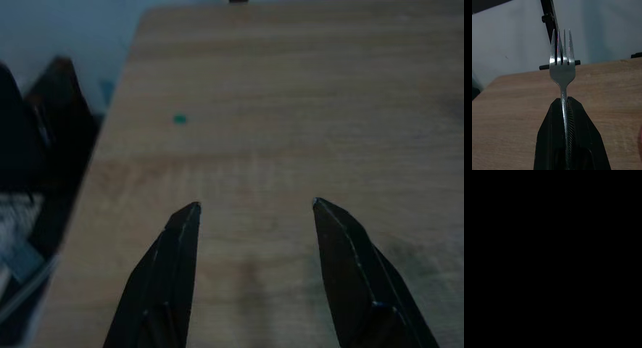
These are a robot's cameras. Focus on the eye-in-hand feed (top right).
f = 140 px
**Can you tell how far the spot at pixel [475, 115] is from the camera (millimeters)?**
About 387 millimeters.

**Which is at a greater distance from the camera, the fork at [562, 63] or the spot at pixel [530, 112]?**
The spot at pixel [530, 112].

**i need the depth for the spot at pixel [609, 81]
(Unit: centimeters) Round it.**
About 36 centimeters.

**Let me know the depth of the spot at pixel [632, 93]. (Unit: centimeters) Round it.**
About 31 centimeters.

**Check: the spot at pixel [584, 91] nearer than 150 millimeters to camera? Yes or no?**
No.

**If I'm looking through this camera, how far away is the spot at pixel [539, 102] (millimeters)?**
About 365 millimeters.

